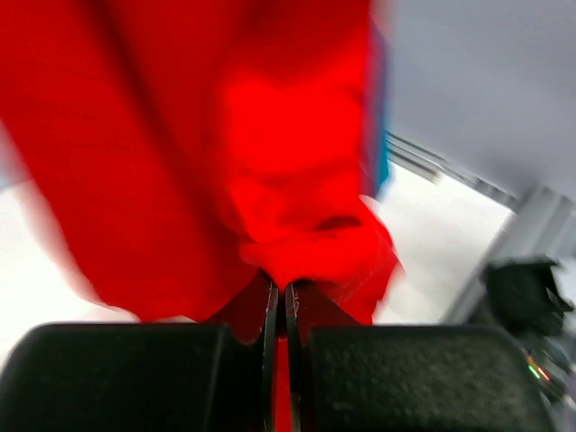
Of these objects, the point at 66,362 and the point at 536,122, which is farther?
the point at 536,122

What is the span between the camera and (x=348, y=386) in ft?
0.103

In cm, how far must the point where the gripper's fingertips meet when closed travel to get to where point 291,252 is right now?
3.2

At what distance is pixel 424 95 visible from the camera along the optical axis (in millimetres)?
628

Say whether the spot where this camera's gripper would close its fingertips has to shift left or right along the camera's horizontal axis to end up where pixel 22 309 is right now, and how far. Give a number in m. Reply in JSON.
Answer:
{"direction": "left", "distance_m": 0.388}

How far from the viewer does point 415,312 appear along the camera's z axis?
493 millimetres

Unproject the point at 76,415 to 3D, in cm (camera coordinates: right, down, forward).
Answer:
(-1.8, 1.7, 3.0)

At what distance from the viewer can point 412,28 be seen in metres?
0.567

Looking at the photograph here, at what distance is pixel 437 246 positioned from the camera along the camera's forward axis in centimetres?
55.7

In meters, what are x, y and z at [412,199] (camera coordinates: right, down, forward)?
(0.216, -0.035, 0.615)

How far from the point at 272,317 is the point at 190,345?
0.054 meters

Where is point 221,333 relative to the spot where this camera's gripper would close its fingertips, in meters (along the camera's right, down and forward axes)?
(-0.005, -0.008, -0.114)

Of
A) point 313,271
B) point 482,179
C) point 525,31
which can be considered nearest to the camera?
point 313,271

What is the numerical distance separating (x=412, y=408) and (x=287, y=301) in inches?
2.65

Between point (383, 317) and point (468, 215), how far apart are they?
9.69 inches

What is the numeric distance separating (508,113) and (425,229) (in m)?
0.228

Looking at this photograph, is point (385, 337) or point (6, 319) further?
point (6, 319)

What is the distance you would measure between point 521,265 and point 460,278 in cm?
15.7

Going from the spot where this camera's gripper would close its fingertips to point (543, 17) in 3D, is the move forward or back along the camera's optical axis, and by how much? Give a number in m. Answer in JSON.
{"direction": "forward", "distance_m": 0.302}

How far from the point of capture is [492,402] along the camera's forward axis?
30mm

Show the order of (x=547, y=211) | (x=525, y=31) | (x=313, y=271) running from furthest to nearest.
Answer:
(x=547, y=211), (x=525, y=31), (x=313, y=271)

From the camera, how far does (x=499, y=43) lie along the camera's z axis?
19.72 inches

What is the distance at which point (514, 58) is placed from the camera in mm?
501

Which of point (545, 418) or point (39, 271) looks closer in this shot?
point (545, 418)

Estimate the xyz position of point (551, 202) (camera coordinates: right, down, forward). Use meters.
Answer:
(0.454, -0.030, 0.602)

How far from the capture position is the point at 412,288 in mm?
514

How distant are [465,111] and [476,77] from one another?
0.061m
